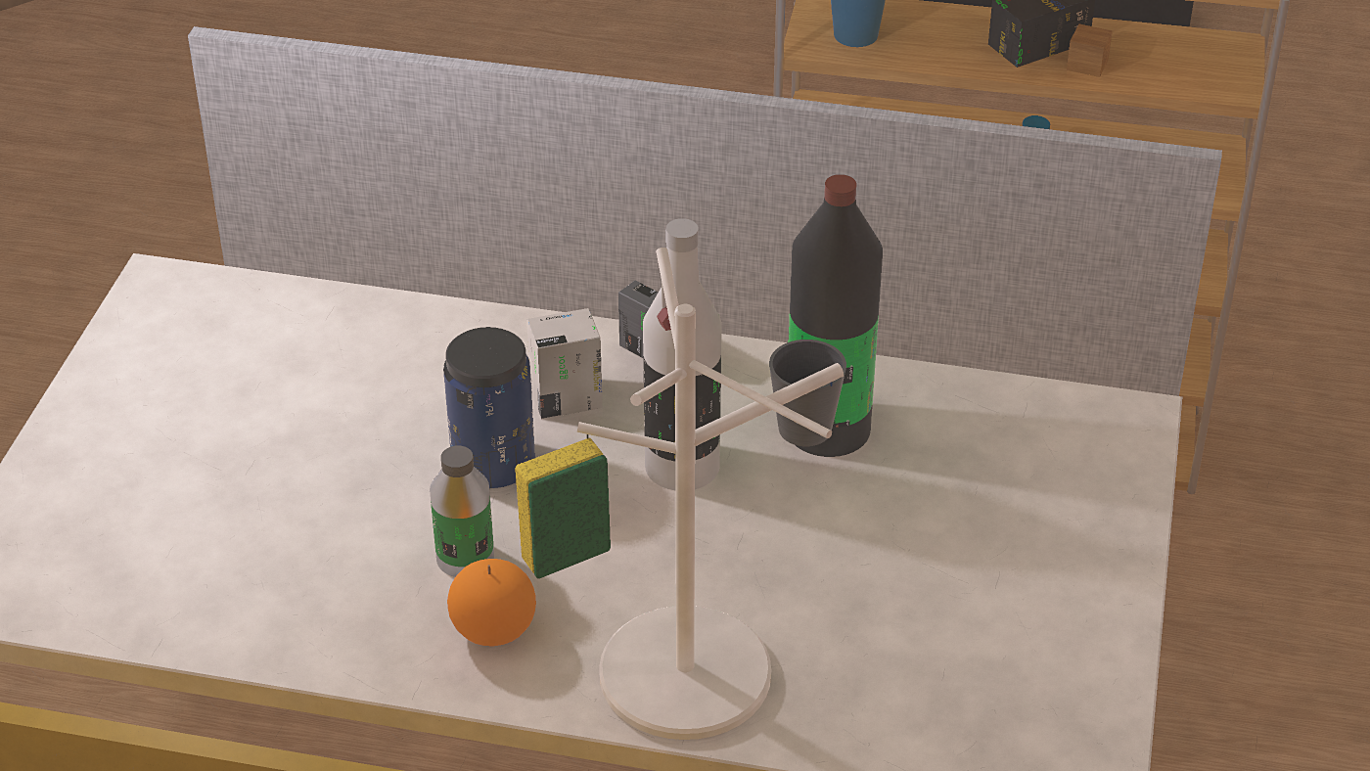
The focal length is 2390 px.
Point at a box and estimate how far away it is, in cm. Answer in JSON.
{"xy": [565, 363], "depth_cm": 243.8}
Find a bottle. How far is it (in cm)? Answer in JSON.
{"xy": [461, 512], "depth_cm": 224.8}
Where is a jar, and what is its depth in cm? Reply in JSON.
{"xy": [490, 401], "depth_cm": 231.7}
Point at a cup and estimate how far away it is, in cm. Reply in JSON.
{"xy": [814, 402], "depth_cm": 207.7}
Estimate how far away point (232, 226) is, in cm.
296.6
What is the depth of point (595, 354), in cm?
244.2
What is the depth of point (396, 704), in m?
2.183
